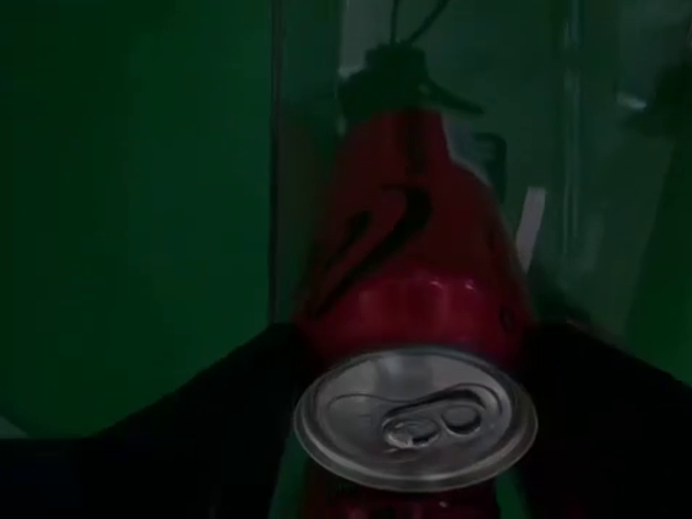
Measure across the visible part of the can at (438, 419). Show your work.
Physical size ~ 5.1 cm
Opposite edges: (296, 412), (537, 425)
Apparent size = sqrt((537 - 296)**2 + (425 - 412)**2) = 241 px
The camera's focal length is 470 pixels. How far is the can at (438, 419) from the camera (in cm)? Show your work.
Distance = focal length * physical size / apparent size = 470 * 5.1 / 241 = 9.9 cm
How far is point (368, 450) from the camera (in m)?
0.104
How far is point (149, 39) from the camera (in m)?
0.204
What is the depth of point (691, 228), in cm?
21.6
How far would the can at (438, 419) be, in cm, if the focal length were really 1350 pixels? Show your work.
Distance = focal length * physical size / apparent size = 1350 * 5.1 / 241 = 28.6 cm
